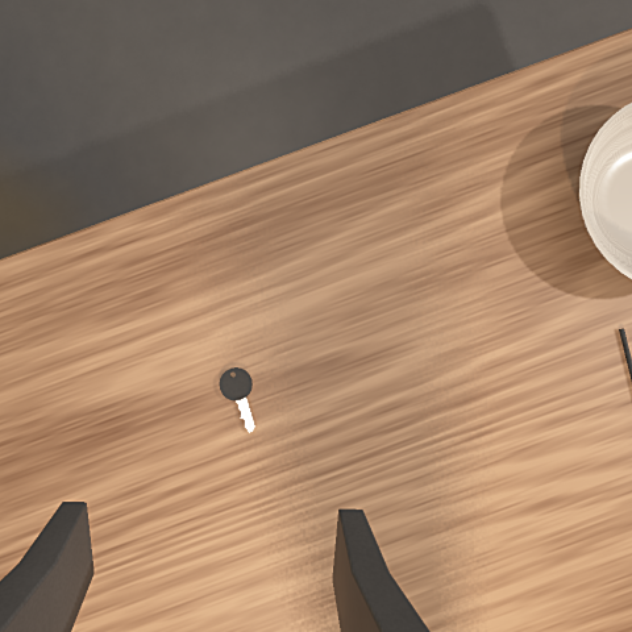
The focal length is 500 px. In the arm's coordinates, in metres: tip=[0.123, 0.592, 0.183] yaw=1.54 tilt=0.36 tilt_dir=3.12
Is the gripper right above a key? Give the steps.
Key: pixel (238, 393)
Going straight down, the gripper lands at: (244, 399)
Gap right in the picture: about -0.004 m
Gap up in the picture: about 0.005 m
Picture right, in the arm's axes = (cos(yaw), sin(yaw)) = (cos(1.54), sin(1.54)) = (0.031, 1.000)
Picture up, in the arm's axes = (-sin(yaw), cos(yaw)) = (-1.000, 0.031)
Move = gap right * picture right + gap up * picture up = -0.004 * (0.031, 1.000) + 0.005 * (-1.000, 0.031) = (-0.005, -0.004) m
Target = tip + move = (0.123, 0.592) + (-0.005, -0.004) = (0.118, 0.588) m
Length of the move = sqrt((-0.005)^2 + (-0.004)^2) = 0.006 m
Lined up (within 0.02 m)? 0.006 < 0.02, so yes
